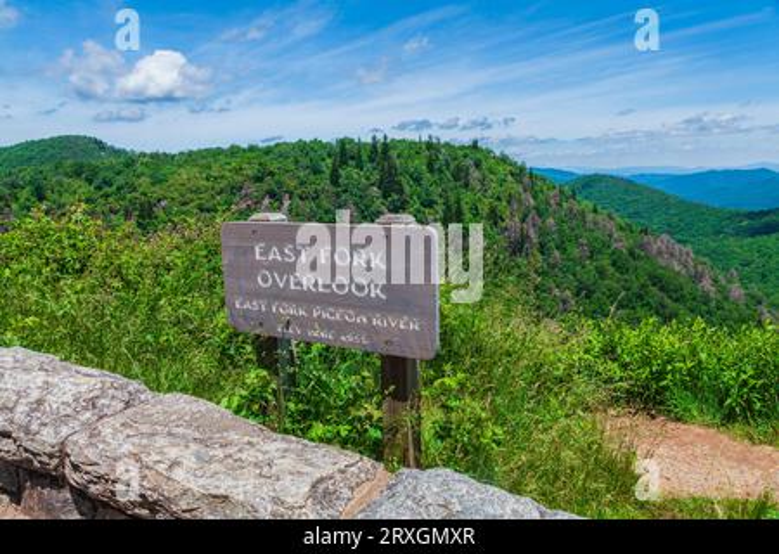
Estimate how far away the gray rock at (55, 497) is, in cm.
307.6
